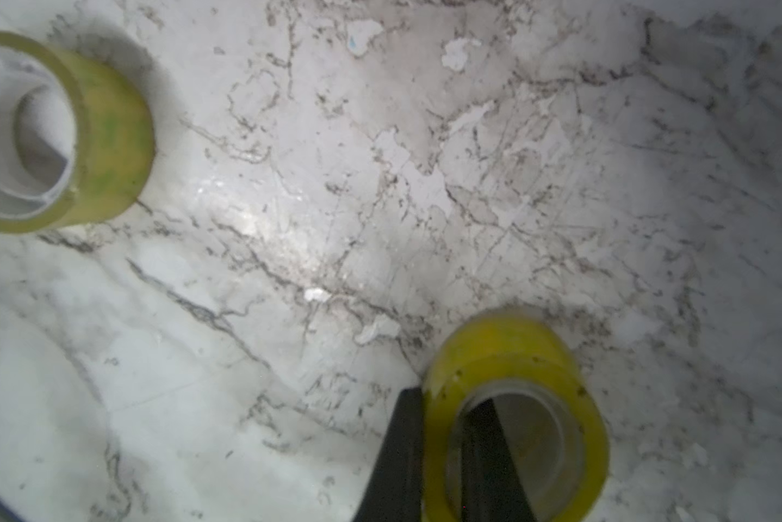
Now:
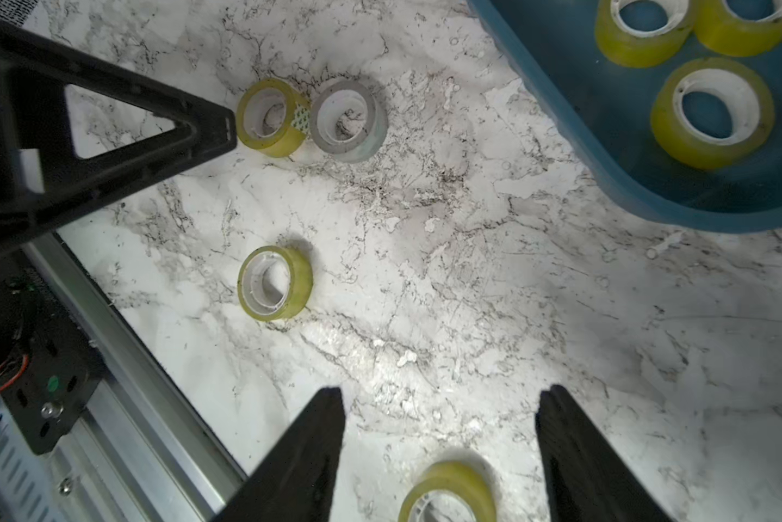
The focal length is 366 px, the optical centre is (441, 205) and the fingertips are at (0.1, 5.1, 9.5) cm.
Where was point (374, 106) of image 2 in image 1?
out of view
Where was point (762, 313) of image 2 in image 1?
out of view
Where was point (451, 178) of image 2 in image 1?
out of view
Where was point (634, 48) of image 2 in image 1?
out of view
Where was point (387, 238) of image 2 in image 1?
[348, 70]
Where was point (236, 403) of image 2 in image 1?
out of view
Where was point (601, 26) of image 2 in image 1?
out of view
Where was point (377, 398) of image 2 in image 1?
[309, 398]
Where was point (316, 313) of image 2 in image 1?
[166, 220]
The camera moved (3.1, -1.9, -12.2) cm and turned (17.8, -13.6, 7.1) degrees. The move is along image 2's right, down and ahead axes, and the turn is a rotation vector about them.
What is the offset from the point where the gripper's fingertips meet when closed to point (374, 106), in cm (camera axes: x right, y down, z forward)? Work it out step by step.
Same point in image 1: out of view, so can't triangulate
Depth ≈ 22.7 cm
Right of the camera ≈ -4.2 cm
Down from the camera ≈ -5.7 cm
Offset = (right, down, depth) - fingertips = (-4.2, -5.7, 22.7) - (0.1, 5.1, 9.5) = (-4.3, -10.8, 13.2) cm
Between the fingers? no
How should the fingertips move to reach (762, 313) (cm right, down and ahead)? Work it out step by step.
Same point in image 1: out of view, so can't triangulate
Depth ≈ 16.9 cm
Right of the camera ≈ 14.8 cm
Down from the camera ≈ 4.7 cm
Offset = (right, down, depth) - fingertips = (14.8, 4.7, 16.9) - (0.1, 5.1, 9.5) = (14.7, -0.4, 7.4) cm
Between the fingers? no
